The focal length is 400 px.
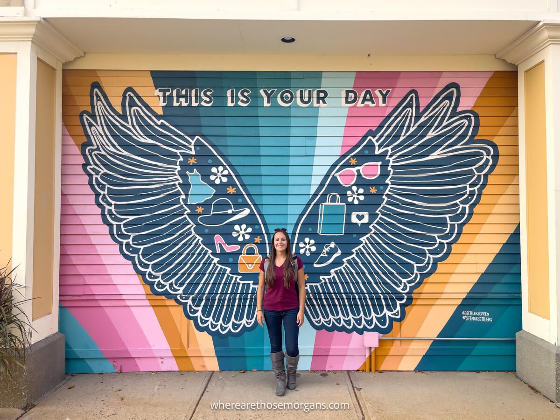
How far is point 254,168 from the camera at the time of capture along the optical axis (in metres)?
4.84

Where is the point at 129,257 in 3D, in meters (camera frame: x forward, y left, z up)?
(4.76, 1.80, -0.57)

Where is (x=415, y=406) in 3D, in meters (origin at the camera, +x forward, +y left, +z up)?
(3.88, -1.32, -1.92)

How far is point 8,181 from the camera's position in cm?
406

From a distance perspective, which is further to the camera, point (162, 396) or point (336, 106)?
point (336, 106)

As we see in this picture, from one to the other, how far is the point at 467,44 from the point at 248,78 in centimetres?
257

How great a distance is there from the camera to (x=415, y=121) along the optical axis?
4.87 metres

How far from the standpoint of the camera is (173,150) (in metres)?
4.83

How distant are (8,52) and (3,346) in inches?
115

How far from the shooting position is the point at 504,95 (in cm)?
484

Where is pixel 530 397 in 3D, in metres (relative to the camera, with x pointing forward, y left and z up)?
(4.08, -2.57, -1.92)

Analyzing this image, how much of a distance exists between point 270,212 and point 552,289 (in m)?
3.12

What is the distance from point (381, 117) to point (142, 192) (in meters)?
3.05

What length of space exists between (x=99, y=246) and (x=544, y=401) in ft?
16.7

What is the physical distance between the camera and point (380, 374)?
461cm

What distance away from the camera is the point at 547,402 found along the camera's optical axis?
3979mm

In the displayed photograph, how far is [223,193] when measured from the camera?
4.80m

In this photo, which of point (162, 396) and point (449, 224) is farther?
point (449, 224)

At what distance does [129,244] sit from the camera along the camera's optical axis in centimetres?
477

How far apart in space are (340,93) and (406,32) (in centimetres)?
98
